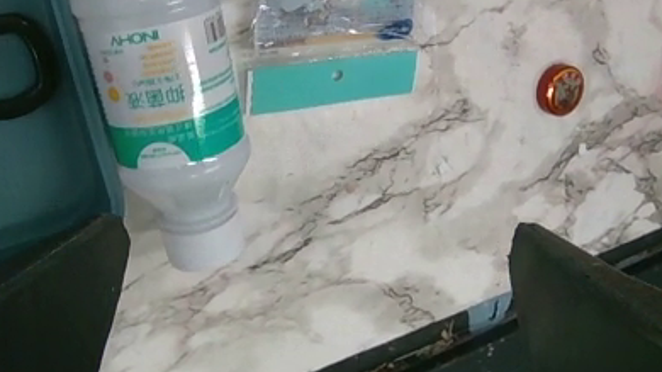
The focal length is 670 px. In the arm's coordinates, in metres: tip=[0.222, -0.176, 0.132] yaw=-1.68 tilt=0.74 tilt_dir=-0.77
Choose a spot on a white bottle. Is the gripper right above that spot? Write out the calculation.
White bottle: pixel (151, 24)
Where the gripper would land: (206, 153)
Offset right in the image ≈ -0.014 m
Offset up in the image ≈ 0.041 m
Image right, in the arm's axes = (cos(yaw), sin(yaw)) = (cos(-1.68), sin(-1.68)) = (-0.109, -0.994)
Image up, in the arm's axes = (-sin(yaw), cos(yaw)) = (0.994, -0.109)
Move = offset right × image right + offset up × image up = -0.014 × (-0.109, -0.994) + 0.041 × (0.994, -0.109) = (0.042, 0.009) m
Goal = tip + move = (0.222, -0.176) + (0.042, 0.009) = (0.264, -0.167) m
Distance to move = √(0.042² + 0.009²) = 0.043 m
Lined up (within 0.02 m)? 0.043 ≥ 0.02, so no
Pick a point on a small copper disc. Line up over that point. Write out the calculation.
Small copper disc: pixel (562, 84)
Where the gripper would land: (206, 153)
Offset right in the image ≈ 0.192 m
Offset up in the image ≈ -0.004 m
Image right, in the arm's axes = (cos(yaw), sin(yaw)) = (cos(-1.68), sin(-1.68)) = (-0.109, -0.994)
Image up, in the arm's axes = (-sin(yaw), cos(yaw)) = (0.994, -0.109)
Move = offset right × image right + offset up × image up = 0.192 × (-0.109, -0.994) + (-0.004) × (0.994, -0.109) = (-0.025, -0.190) m
Goal = tip + move = (0.222, -0.176) + (-0.025, -0.190) = (0.197, -0.366) m
Distance to move = √((-0.025)² + (-0.190)²) = 0.192 m
Lined up already (within 0.02 m)? 0.192 ≥ 0.02, so no
